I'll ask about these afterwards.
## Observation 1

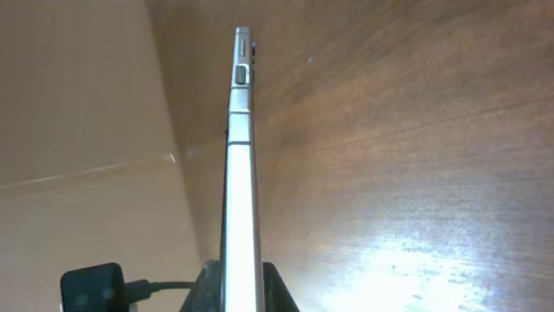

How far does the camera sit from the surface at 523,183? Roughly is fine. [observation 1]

Approx. 9 in.

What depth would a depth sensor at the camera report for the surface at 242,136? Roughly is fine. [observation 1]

Approx. 4 in.

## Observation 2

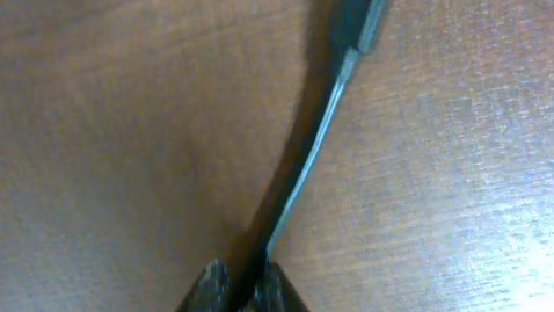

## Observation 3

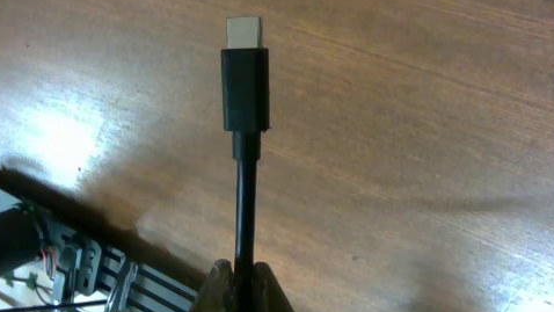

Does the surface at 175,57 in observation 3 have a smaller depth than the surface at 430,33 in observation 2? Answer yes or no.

No.

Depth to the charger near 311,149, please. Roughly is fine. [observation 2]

Approx. 4 in.

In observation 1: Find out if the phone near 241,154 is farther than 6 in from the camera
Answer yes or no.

No.

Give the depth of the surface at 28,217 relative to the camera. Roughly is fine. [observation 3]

Approx. 15 in.

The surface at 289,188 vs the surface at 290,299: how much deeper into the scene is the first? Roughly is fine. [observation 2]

Approx. 1 in.

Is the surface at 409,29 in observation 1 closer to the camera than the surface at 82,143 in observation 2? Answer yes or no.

No.

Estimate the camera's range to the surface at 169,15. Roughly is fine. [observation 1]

Approx. 30 in.

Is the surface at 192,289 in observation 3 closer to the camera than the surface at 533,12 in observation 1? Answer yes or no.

No.

